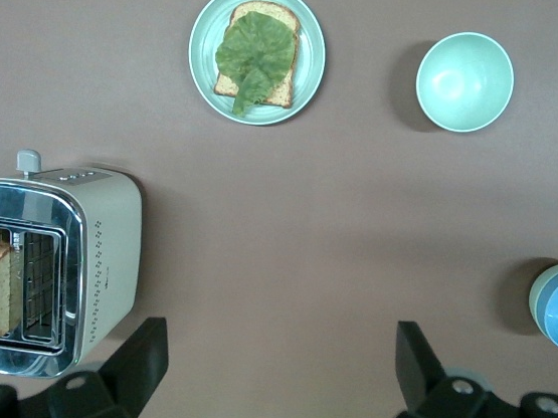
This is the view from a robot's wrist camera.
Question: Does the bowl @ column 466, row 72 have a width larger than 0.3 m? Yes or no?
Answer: No

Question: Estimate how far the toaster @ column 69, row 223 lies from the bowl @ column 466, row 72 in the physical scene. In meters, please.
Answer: ~0.572 m

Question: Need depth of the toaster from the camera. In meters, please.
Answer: ~0.454 m

